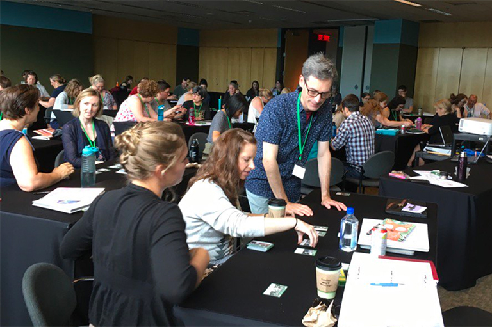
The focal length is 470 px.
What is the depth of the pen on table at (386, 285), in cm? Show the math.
Edge pixels: (370, 284), (403, 284)
Actual span ≈ 10.8 cm
Apparent span = 403 − 370 = 33 px
Distance from the camera = focal length × actual span ÷ apparent span = 470 × 10.8 ÷ 33 = 153.8 cm
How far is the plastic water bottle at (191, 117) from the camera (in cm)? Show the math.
Edge pixels: (192, 107), (191, 125)
Actual span ≈ 27.0 cm
Apparent span = √((192 − 191)² + (125 − 107)²) = 18 px
Distance from the camera = focal length × actual span ÷ apparent span = 470 × 27.0 ÷ 18 = 705.0 cm
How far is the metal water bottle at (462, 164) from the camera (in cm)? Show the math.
Edge pixels: (463, 151), (460, 181)
Actual span ≈ 24.3 cm
Apparent span = √((463 − 460)² + (181 − 151)²) = 30 px
Distance from the camera = focal length × actual span ÷ apparent span = 470 × 24.3 ÷ 30 = 380.7 cm
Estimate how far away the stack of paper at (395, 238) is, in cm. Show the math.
Edge pixels: (358, 235), (428, 238)
Actual span ≈ 29.0 cm
Apparent span = √((428 − 358)² + (238 − 235)²) = 70 px
Distance from the camera = focal length × actual span ÷ apparent span = 470 × 29.0 ÷ 70 = 194.7 cm
